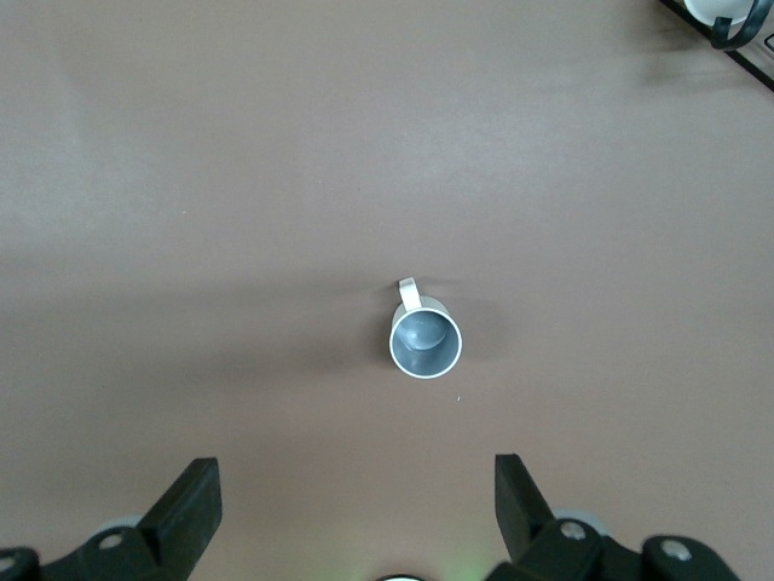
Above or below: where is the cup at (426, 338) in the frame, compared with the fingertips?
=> above
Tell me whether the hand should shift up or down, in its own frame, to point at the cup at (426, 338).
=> down
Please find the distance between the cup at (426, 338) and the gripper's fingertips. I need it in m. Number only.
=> 0.442
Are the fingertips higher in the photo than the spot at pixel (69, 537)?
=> yes
